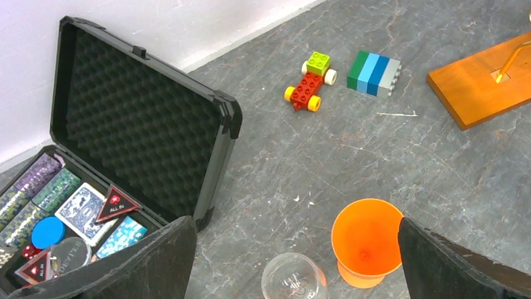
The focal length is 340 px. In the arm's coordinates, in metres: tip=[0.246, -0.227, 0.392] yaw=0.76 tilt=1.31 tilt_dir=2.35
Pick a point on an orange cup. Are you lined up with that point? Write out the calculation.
Orange cup: pixel (364, 232)
Going straight down, the gripper lands at: (323, 290)
Error right in the picture ≈ 0.050 m
Error up in the picture ≈ 0.078 m
Picture right, in the arm's axes = (cos(yaw), sin(yaw)) = (cos(0.76), sin(0.76)) = (0.725, 0.689)
Picture up, in the arm's axes = (-sin(yaw), cos(yaw)) = (-0.689, 0.725)
Move = error right × picture right + error up × picture up = 0.050 × (0.725, 0.689) + 0.078 × (-0.689, 0.725) = (-0.017, 0.091) m
Goal = tip + move = (0.246, -0.227) + (-0.017, 0.091) = (0.229, -0.136) m
Distance to move = √((-0.017)² + 0.091²) = 0.093 m
Lined up (within 0.02 m)? 0.093 ≥ 0.02, so no
